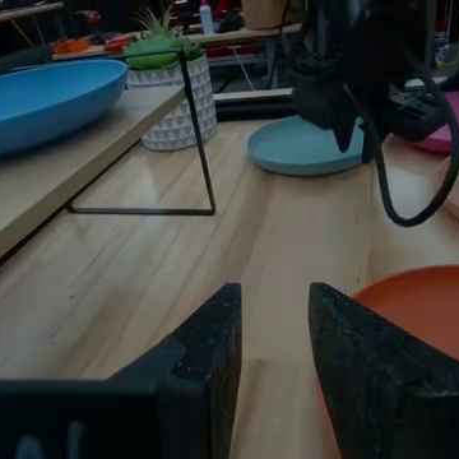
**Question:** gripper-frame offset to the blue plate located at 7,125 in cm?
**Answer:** left 16.0, then up 3.2, then forward 16.8

